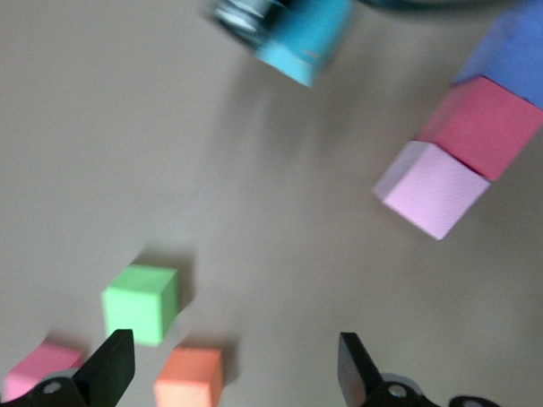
Q: Where is the blue block @ 508,57 relative to the orange block @ 189,383 in the image, left or right?
A: right
Q: Determine if the orange block @ 189,383 sits right or left of the pink block @ 426,186 in the picture.
A: left
Q: If the green block @ 142,298 marks the destination, how far should the blue block @ 508,57 travel left/right, up/down and forward/back as the camera sees it?
A: left 307 mm / down 202 mm / forward 95 mm
Q: camera-relative depth of the orange block @ 189,383 versus the blue block @ 508,57: farther or closer?
A: farther
Q: To reach the green block @ 142,298, which vertical direction in the picture must the pink block @ 426,186 travel?
A: down
Q: Would the gripper fingertips undershoot the pink block @ 426,186 given a forward move of 100 mm? Return a boolean.
A: true
